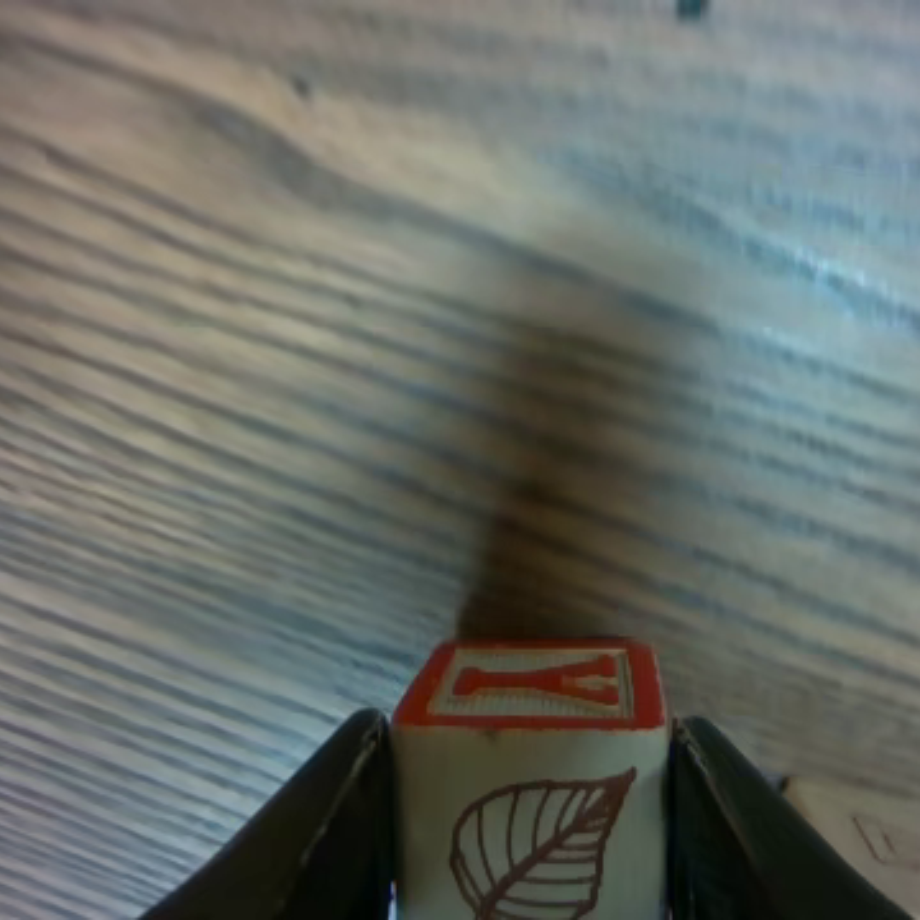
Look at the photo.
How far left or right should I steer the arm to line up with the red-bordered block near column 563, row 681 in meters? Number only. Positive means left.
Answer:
-0.004
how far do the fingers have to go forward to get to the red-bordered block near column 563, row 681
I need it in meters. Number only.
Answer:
0.007
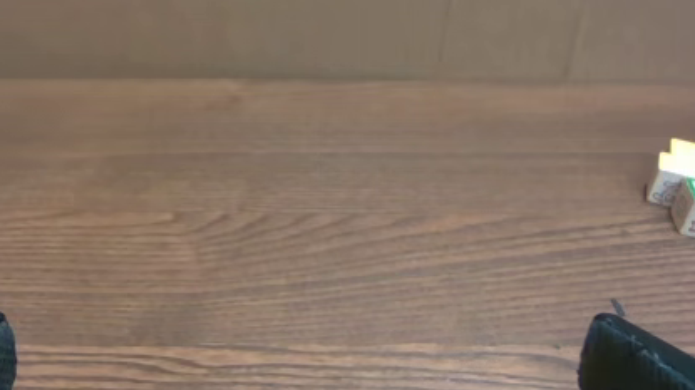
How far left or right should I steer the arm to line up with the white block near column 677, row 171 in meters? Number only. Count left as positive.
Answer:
-0.286
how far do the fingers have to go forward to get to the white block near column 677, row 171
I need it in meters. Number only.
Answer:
0.282
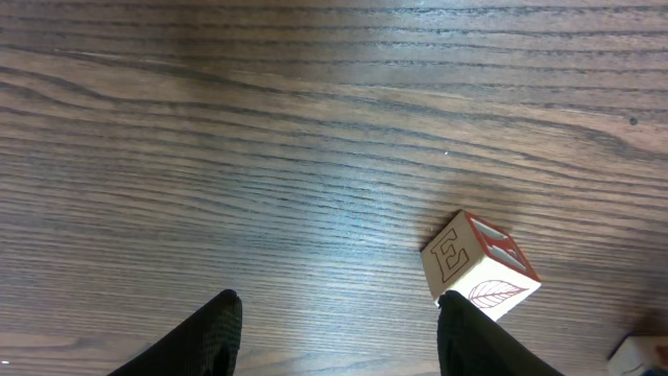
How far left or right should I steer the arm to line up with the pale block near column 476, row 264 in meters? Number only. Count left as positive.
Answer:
-0.053
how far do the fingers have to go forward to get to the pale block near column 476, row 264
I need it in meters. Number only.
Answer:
0.030
